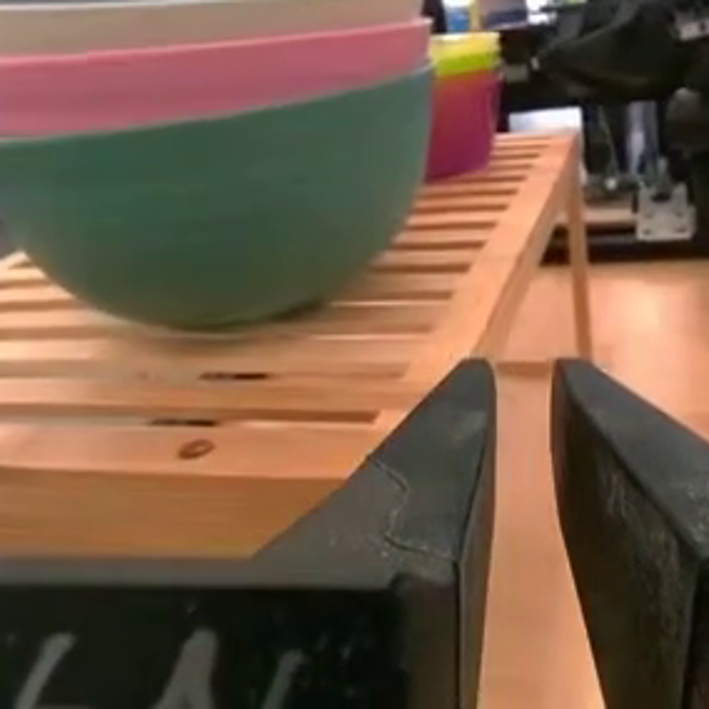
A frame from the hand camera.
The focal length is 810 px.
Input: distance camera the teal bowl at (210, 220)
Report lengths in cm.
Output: 20.4 cm.
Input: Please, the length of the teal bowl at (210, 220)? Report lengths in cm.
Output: 11.5 cm.
